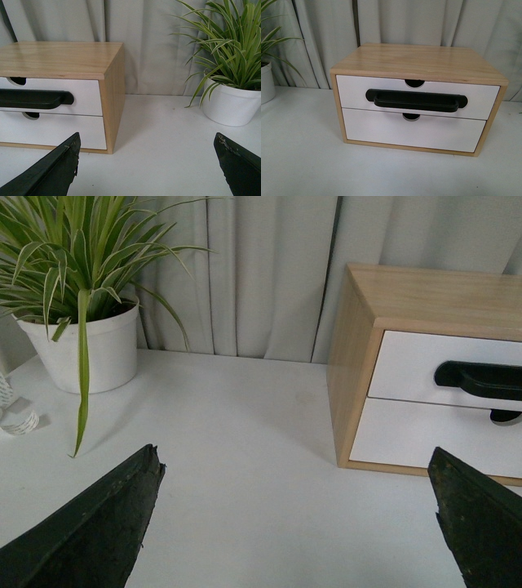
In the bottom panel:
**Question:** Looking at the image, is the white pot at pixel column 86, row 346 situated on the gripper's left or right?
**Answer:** left

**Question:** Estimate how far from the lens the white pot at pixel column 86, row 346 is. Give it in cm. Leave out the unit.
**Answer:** 40.7

